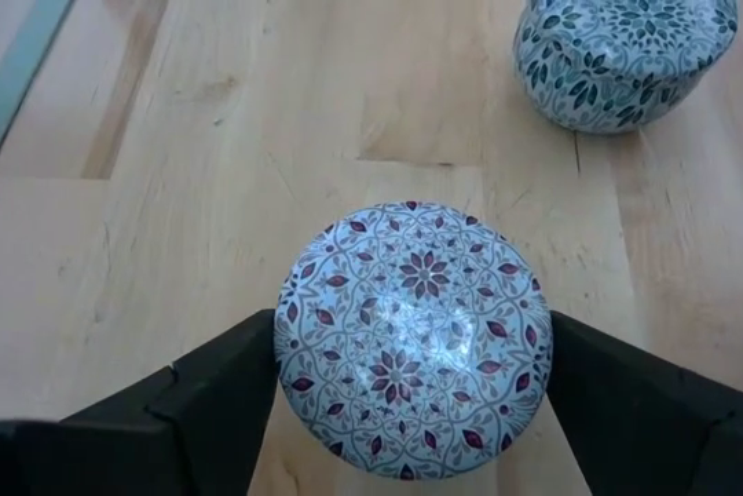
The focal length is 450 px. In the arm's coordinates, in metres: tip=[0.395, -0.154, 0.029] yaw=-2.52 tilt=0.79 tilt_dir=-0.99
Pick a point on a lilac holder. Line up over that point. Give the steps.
Lilac holder: at (410, 338)
Where the gripper would land: (410, 329)
Offset right in the image ≈ -0.001 m
Offset up in the image ≈ -0.005 m
Image right, in the arm's axes = (cos(yaw), sin(yaw)) = (cos(-2.52), sin(-2.52)) = (-0.813, -0.582)
Image up, in the arm's axes = (-sin(yaw), cos(yaw)) = (0.582, -0.813)
Move = offset right * image right + offset up * image up = -0.001 * (-0.813, -0.582) + (-0.005) * (0.582, -0.813) = (-0.002, 0.005) m
Goal = tip + move = (0.395, -0.154) + (-0.002, 0.005) = (0.393, -0.149) m
Distance to move = sqrt((-0.002)^2 + 0.005^2) = 0.005 m
Lined up before the move (within 0.02 m)? 0.005 < 0.02, so yes
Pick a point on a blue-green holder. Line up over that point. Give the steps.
Blue-green holder: at (621, 55)
Where the gripper would land: (410, 329)
Offset right in the image ≈ 0.062 m
Offset up in the image ≈ 0.076 m
Image right, in the arm's axes = (cos(yaw), sin(yaw)) = (cos(-2.52), sin(-2.52)) = (-0.813, -0.582)
Image up, in the arm's axes = (-sin(yaw), cos(yaw)) = (0.582, -0.813)
Move = offset right * image right + offset up * image up = 0.062 * (-0.813, -0.582) + 0.076 * (0.582, -0.813) = (-0.006, -0.098) m
Goal = tip + move = (0.395, -0.154) + (-0.006, -0.098) = (0.389, -0.252) m
Distance to move = sqrt((-0.006)^2 + (-0.098)^2) = 0.098 m
Lined up before the move (within 0.02 m)? 0.098 >= 0.02, so no
